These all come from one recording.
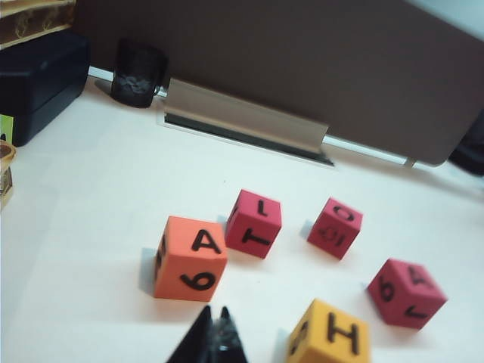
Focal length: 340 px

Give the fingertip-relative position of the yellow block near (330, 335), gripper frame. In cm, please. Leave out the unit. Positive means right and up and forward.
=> [7, -15, 11]
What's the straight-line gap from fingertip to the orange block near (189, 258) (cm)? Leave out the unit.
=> 19
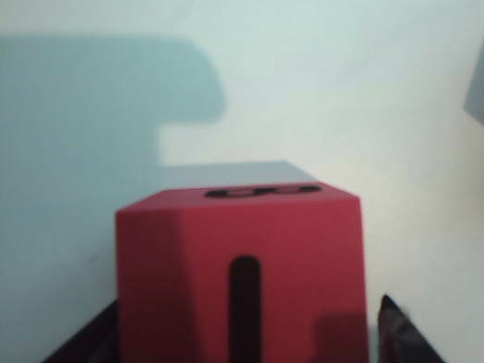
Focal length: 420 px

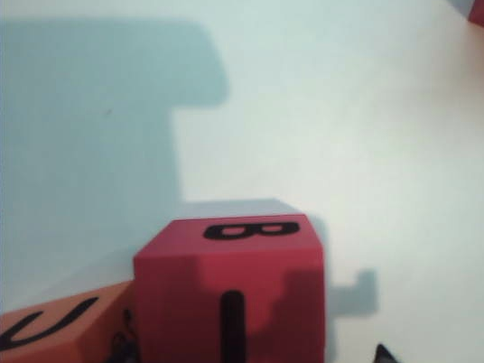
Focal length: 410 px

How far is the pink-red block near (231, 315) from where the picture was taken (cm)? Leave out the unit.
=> 11
